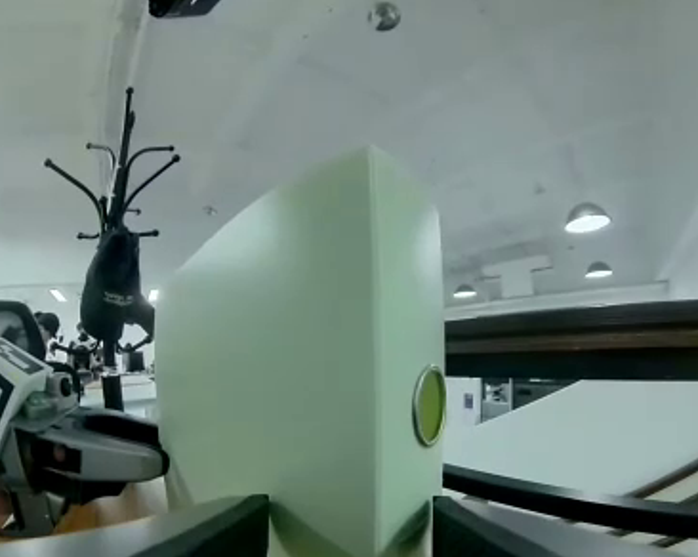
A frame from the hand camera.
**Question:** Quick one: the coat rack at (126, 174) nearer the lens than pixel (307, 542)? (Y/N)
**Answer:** N.

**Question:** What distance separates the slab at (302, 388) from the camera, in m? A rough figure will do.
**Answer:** 0.09 meters.

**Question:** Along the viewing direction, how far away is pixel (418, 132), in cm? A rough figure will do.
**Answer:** 345 centimeters.

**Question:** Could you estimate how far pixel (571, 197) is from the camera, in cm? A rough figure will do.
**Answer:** 395 centimeters.

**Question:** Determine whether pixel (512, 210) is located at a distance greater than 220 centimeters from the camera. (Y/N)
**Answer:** Y.

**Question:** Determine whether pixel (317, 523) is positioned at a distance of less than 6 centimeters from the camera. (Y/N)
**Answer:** N.

